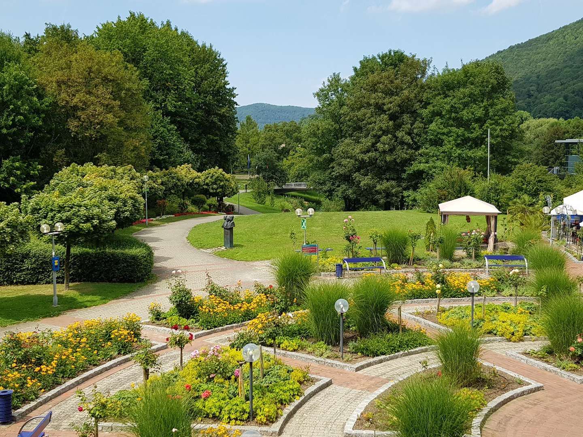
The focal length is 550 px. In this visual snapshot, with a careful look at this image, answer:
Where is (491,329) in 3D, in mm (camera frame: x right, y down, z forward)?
(4622, 2580, 12625)

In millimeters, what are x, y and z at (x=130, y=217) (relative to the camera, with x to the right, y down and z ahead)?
(-5773, -51, 19625)

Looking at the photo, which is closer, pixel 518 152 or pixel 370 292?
pixel 370 292

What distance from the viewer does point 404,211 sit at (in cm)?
3691

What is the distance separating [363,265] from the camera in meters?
19.8

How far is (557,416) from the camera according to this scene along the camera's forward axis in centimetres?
871

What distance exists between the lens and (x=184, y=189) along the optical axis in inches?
1592

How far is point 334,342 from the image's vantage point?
38.5 ft

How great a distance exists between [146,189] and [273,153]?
44.4 metres

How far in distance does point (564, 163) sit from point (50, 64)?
6381 centimetres

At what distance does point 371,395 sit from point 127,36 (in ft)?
130

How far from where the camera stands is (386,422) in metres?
7.90

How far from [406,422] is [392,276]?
9.61m

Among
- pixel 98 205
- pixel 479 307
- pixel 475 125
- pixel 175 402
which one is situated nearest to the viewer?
pixel 175 402

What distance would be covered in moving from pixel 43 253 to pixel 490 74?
35783mm

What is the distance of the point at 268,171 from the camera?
73.1 m

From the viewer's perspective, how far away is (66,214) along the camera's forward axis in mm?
16781

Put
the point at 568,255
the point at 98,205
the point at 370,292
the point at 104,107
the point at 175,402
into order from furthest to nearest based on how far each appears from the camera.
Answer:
the point at 104,107
the point at 568,255
the point at 98,205
the point at 370,292
the point at 175,402

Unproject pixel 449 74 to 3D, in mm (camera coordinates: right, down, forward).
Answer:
(12389, -11308, 42875)

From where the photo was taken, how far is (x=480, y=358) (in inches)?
401

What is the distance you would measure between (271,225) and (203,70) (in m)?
23.6

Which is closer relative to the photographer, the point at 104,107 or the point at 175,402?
the point at 175,402

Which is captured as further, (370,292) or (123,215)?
(123,215)
